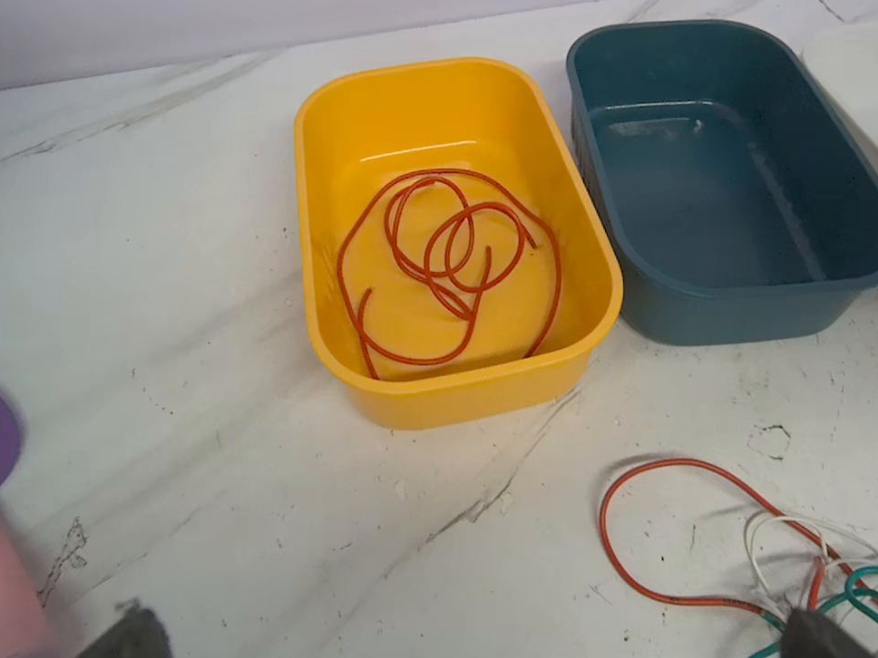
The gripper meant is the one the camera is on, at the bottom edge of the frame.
**Question:** Left/right offset of the yellow tub near column 456, row 113 with respect to the end effector? (in metres) Answer in JSON. Count right as positive.
**Answer:** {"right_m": -0.012}

**Question:** Estimate how much forward motion is left before the fingertips draw level with the pink handle. (in metres) Answer in JSON.
**Answer:** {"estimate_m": 0.111}

**Question:** my fingertips and the dark teal tub near column 746, row 211: how far apart? (in metres) Answer in JSON.
**Answer:** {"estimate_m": 0.403}

**Question:** left or right of the jaws: the pink handle
Answer in JSON.
**Answer:** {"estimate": "left"}

**Question:** how far is the yellow tub near column 456, row 113 in front of gripper along the direction its pointing
(in metres) Answer in JSON.
**Answer:** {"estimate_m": 0.403}

